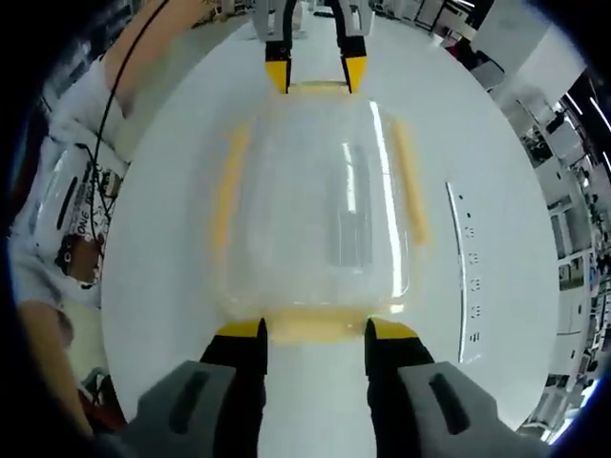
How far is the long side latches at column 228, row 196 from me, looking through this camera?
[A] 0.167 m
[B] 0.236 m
B

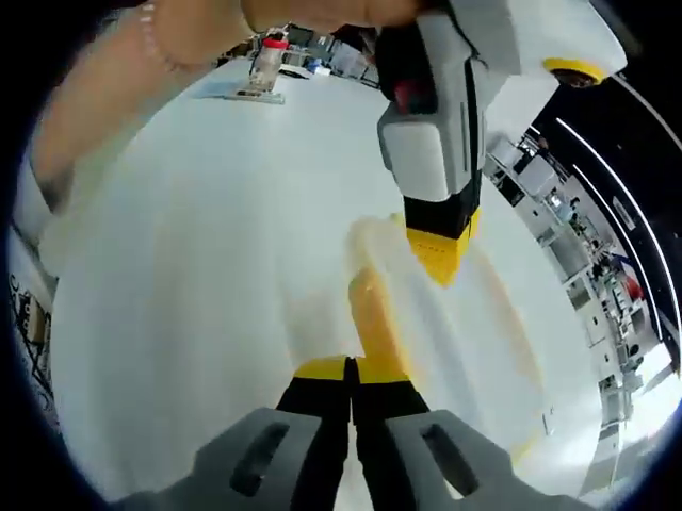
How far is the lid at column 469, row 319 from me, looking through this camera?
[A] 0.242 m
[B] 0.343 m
A

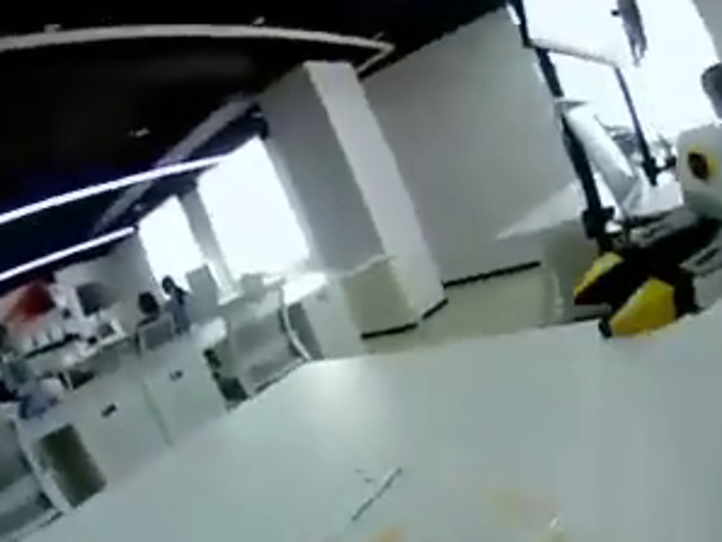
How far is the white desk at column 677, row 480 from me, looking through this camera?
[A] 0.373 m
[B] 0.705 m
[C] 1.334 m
A

